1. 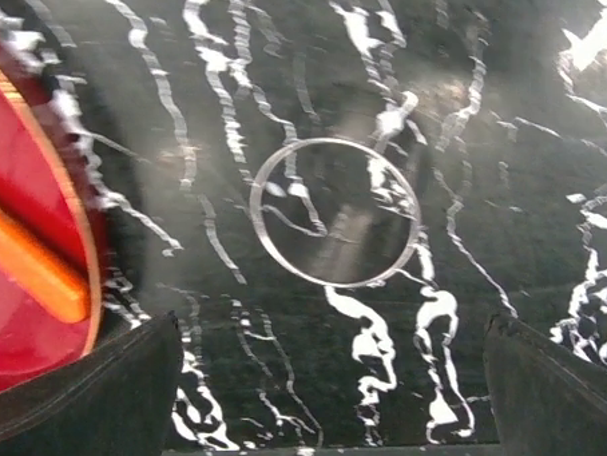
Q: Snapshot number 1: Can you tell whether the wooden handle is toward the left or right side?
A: Left.
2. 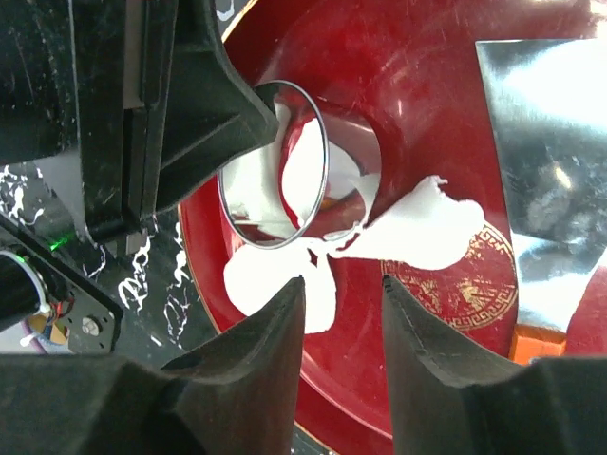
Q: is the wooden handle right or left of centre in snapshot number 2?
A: Right.
